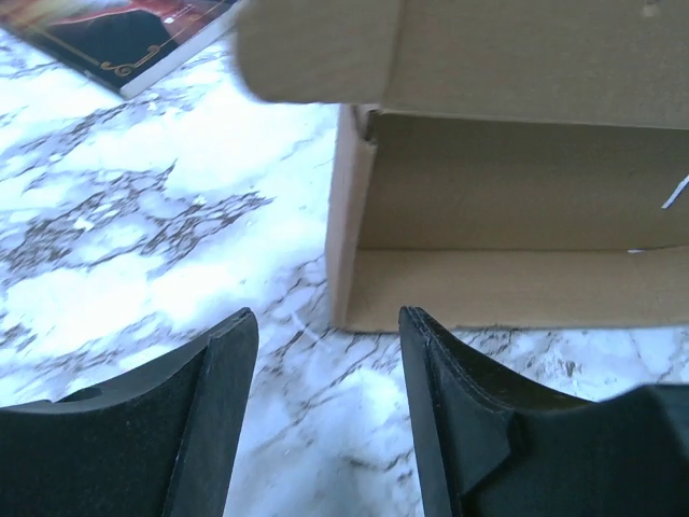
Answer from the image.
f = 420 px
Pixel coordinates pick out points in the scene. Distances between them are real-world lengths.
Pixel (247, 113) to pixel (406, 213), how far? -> ~124 millimeters.
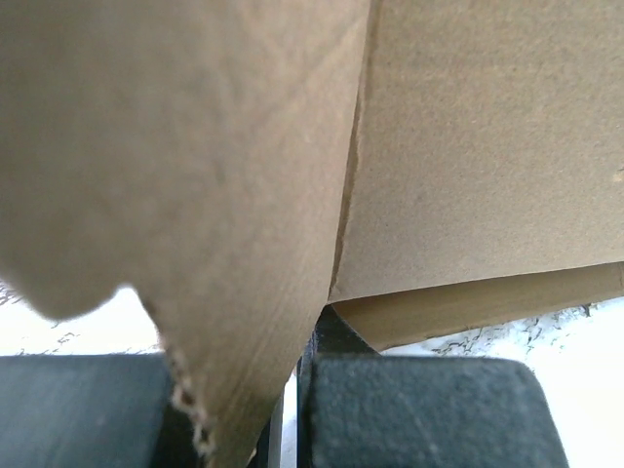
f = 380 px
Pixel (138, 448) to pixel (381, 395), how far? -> ~19 millimeters.
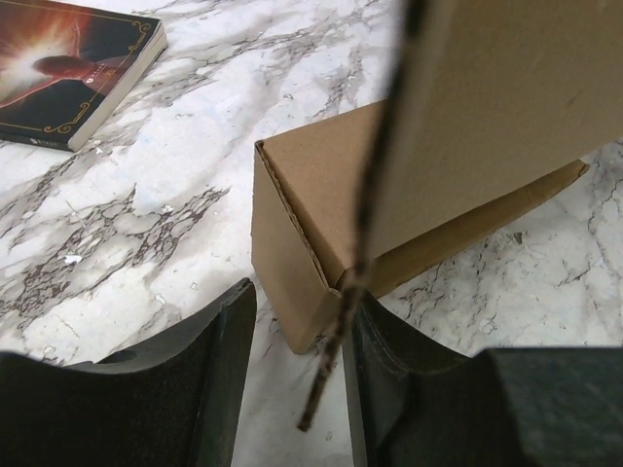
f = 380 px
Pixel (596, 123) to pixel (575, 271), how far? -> ~100 millimeters.
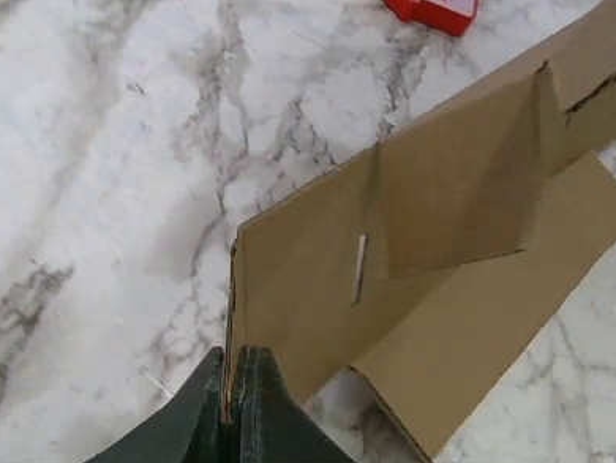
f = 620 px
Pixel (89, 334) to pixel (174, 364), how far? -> ~32 millimeters.
